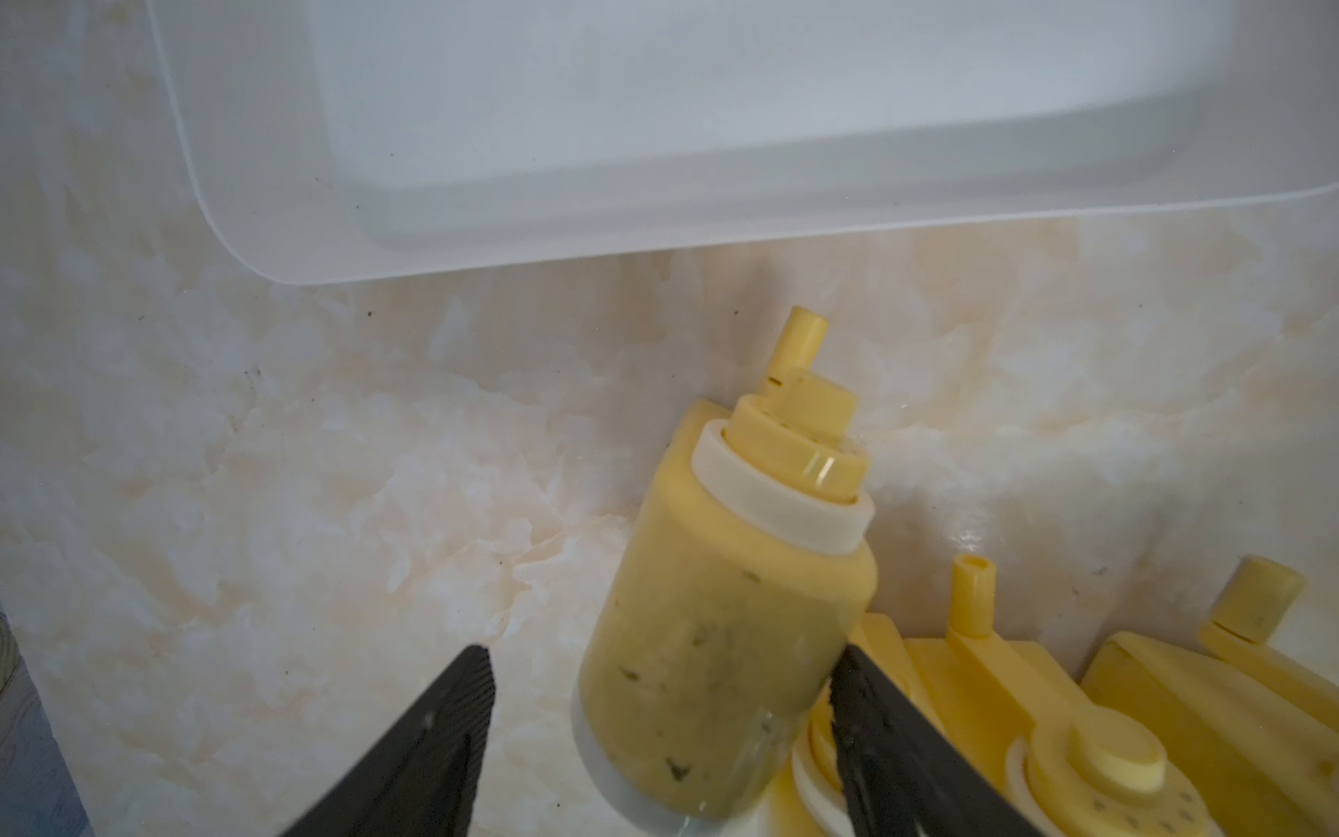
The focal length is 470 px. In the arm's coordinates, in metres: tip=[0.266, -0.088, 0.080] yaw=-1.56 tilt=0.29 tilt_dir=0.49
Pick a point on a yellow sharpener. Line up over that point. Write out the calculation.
Yellow sharpener: at (724, 595)
Where the gripper would land: (664, 674)
Gap right in the image ≈ 0.012 m
Gap up in the image ≈ 0.025 m
Image right, in the arm's axes = (cos(yaw), sin(yaw)) = (cos(-1.56), sin(-1.56)) = (0.011, -1.000)
Image up, in the arm's axes = (-sin(yaw), cos(yaw)) = (1.000, 0.011)
Move = gap right * image right + gap up * image up = 0.012 * (0.011, -1.000) + 0.025 * (1.000, 0.011) = (0.025, -0.012) m
Goal = tip + move = (0.266, -0.088) + (0.025, -0.012) = (0.291, -0.100) m
Distance to move = sqrt(0.025^2 + (-0.012)^2) = 0.028 m
Already lined up (within 0.02 m)? 0.028 >= 0.02, so no
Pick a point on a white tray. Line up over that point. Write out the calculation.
White tray: at (651, 144)
Where the gripper would land: (664, 674)
Gap right in the image ≈ -0.012 m
Gap up in the image ≈ 0.112 m
Image right, in the arm's axes = (cos(yaw), sin(yaw)) = (cos(-1.56), sin(-1.56)) = (0.011, -1.000)
Image up, in the arm's axes = (-sin(yaw), cos(yaw)) = (1.000, 0.011)
Move = gap right * image right + gap up * image up = -0.012 * (0.011, -1.000) + 0.112 * (1.000, 0.011) = (0.112, 0.013) m
Goal = tip + move = (0.266, -0.088) + (0.112, 0.013) = (0.378, -0.075) m
Distance to move = sqrt(0.112^2 + 0.013^2) = 0.113 m
Already lined up (within 0.02 m)? 0.113 >= 0.02, so no
